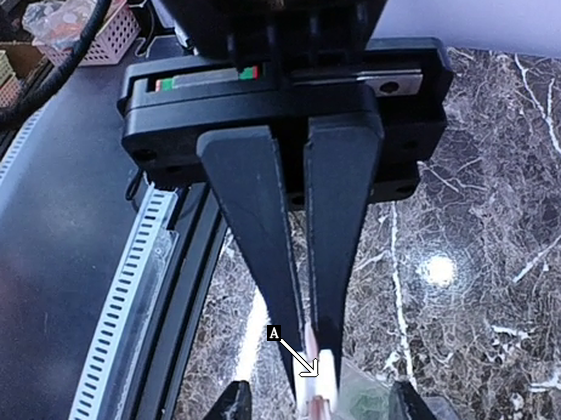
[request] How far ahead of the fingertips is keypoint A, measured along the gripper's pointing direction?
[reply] Roughly 5 millimetres
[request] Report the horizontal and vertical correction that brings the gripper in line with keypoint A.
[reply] 1 millimetre to the left and 4 millimetres up
